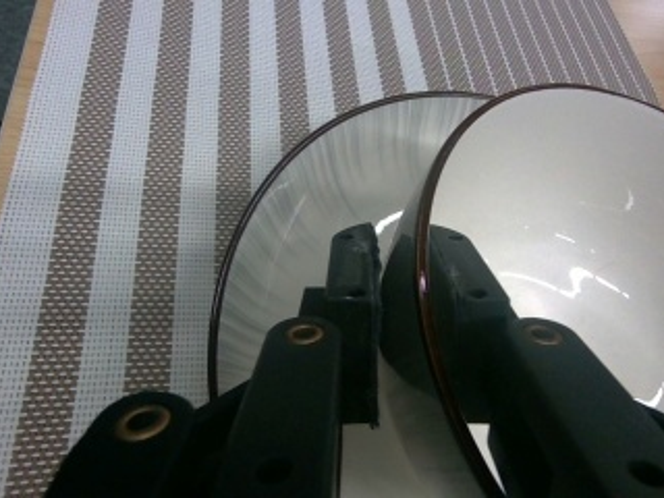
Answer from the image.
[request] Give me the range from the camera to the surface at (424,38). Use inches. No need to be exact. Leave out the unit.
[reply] 9
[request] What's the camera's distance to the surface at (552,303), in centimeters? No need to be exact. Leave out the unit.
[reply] 17
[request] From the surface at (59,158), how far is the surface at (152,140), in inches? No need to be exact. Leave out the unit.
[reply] 1
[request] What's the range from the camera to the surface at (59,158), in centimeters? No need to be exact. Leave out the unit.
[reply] 15
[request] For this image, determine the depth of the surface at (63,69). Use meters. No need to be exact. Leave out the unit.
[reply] 0.16
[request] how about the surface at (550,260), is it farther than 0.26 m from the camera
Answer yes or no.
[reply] no
